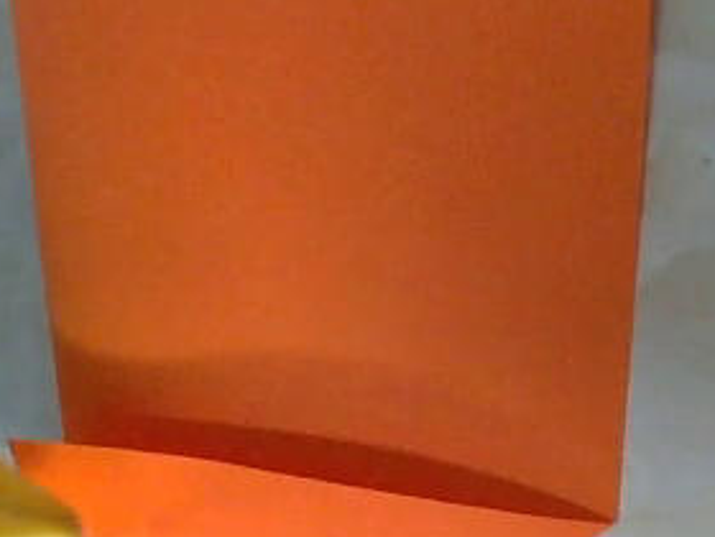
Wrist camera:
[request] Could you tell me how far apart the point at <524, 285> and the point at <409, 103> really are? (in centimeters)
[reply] 2.8 centimeters
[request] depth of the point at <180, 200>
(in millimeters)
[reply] 164 millimeters
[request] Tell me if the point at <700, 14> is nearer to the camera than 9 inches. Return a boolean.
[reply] true
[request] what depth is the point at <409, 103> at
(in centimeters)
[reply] 13.3 centimeters
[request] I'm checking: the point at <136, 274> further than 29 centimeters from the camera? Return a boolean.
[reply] false
